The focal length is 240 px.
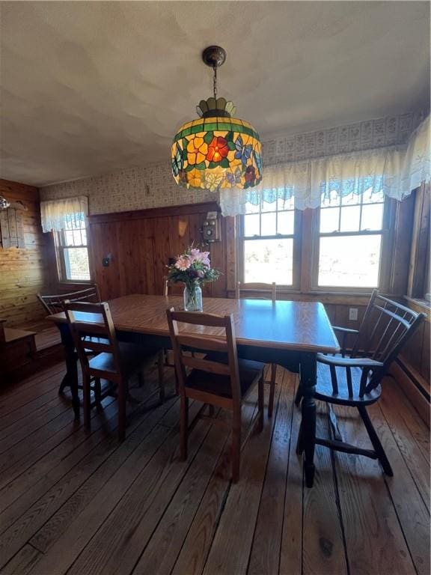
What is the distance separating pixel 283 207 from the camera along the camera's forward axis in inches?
109

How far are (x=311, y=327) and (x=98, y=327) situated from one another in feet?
4.40

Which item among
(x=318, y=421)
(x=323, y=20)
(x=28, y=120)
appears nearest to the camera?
(x=323, y=20)

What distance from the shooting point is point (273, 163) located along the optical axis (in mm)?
2766

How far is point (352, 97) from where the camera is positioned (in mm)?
2043

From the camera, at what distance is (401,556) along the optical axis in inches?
40.1

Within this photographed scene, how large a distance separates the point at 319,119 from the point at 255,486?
9.89 feet

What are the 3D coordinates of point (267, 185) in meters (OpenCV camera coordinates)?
(0.59, -1.15, 2.77)

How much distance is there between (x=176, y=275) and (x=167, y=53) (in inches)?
55.0

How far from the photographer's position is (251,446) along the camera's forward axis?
160cm

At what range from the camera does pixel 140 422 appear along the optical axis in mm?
1829

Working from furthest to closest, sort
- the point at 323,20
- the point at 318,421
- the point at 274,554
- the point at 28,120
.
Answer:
the point at 28,120 → the point at 318,421 → the point at 323,20 → the point at 274,554

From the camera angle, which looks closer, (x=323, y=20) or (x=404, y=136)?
(x=323, y=20)

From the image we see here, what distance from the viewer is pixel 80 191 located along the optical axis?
3.93m

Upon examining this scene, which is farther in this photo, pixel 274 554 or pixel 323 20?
pixel 323 20

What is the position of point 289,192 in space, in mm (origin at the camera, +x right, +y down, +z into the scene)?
(814, -1045, 2703)

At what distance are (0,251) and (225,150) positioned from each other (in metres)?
4.26

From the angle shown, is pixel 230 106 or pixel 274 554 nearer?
pixel 274 554

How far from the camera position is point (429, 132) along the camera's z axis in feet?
6.03

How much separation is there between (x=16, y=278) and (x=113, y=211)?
2.02m

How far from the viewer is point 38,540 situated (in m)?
1.09

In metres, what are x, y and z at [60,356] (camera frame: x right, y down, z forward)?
(-1.87, 0.83, 2.96)

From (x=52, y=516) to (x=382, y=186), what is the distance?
3.42m
